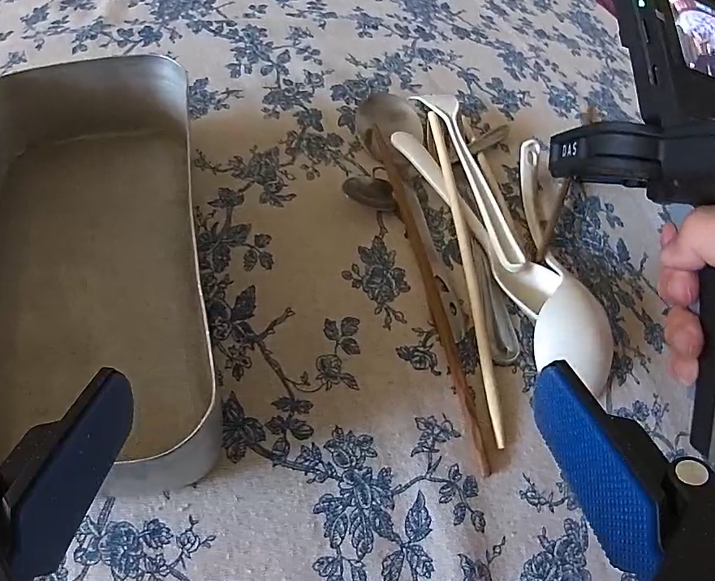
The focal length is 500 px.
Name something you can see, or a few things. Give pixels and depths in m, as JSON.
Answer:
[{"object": "tablecloth", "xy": [336, 530], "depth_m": 0.174}]

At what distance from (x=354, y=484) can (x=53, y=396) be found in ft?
0.419

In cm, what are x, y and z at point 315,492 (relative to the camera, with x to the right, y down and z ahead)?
(-1.5, 7.8, 18.2)

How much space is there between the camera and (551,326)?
0.209 m

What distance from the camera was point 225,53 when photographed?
1.060 feet

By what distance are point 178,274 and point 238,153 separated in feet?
0.288

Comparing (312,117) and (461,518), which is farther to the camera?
(312,117)

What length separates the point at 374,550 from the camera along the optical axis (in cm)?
17.2

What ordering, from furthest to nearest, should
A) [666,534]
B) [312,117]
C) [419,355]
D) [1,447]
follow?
[312,117], [419,355], [1,447], [666,534]

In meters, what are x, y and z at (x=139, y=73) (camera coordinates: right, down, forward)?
(-0.117, -0.113, 0.230)

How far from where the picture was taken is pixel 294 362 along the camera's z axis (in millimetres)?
209

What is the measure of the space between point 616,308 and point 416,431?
0.461 ft

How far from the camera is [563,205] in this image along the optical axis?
293mm

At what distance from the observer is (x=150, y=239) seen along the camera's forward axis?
227 mm

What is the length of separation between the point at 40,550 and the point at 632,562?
0.100 meters

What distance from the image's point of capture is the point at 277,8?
1.224ft

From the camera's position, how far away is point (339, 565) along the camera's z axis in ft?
0.547

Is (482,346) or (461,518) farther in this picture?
(482,346)
